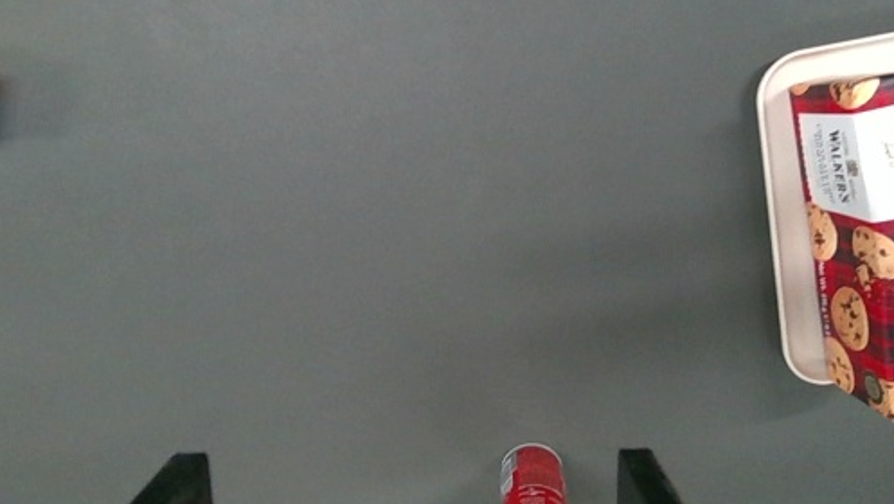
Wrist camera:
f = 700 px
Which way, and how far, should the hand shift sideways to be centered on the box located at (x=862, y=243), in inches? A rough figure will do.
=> Right by 11 in
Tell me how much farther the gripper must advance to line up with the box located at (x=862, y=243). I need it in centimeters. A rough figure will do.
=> 31 cm
